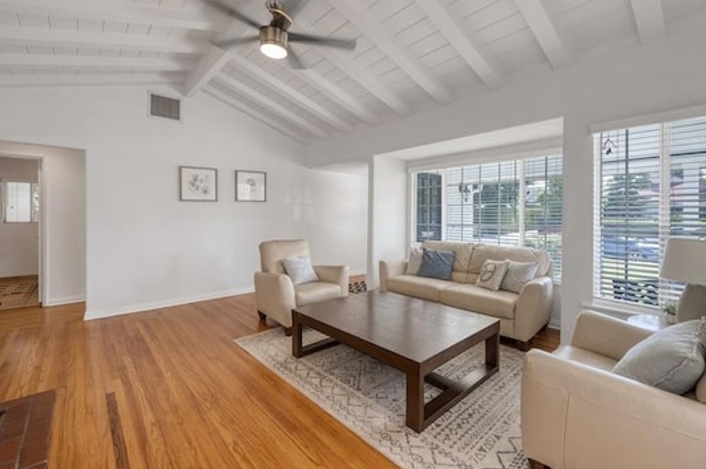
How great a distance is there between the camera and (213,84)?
4.79m

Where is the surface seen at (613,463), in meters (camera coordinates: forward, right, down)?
(1.31, 1.06, 0.92)

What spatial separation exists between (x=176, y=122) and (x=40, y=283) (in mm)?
2943

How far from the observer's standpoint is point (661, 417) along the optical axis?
1.20 m

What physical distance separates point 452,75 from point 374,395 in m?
3.16

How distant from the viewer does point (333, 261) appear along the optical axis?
6601 millimetres

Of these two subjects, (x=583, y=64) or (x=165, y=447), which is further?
(x=583, y=64)

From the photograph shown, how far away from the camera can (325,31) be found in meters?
3.07

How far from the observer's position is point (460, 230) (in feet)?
16.3

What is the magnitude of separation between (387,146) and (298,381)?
3.26 metres

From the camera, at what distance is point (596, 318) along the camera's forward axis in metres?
2.04

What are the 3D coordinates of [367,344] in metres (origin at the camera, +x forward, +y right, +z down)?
(2.24, 0.11, 0.74)

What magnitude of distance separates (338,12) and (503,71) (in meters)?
1.69

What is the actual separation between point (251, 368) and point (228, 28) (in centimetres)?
321

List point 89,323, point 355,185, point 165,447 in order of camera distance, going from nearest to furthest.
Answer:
point 165,447 → point 89,323 → point 355,185

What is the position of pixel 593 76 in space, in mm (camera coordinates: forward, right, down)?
(2670, 2085, -1370)

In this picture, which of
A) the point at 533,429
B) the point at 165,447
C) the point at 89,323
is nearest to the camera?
the point at 533,429

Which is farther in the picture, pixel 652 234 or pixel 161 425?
pixel 652 234

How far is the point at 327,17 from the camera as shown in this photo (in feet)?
9.58

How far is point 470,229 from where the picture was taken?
4.85 m

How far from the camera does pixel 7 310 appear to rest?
4542 millimetres

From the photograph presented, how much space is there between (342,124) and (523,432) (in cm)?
443

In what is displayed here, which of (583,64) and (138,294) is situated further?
(138,294)
